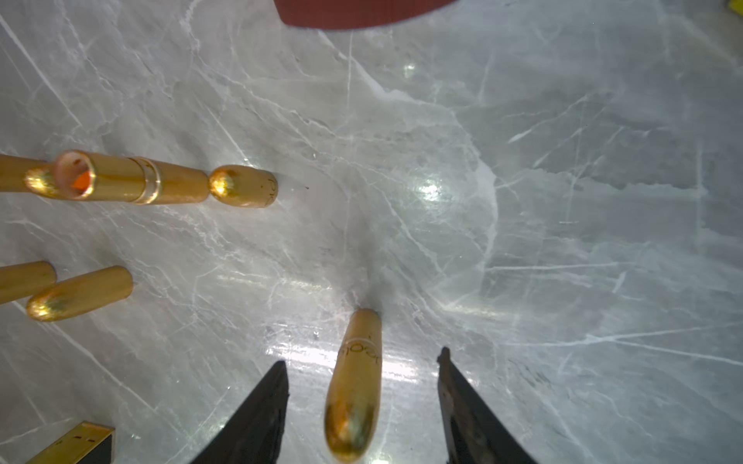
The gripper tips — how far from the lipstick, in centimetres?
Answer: 1.0 centimetres
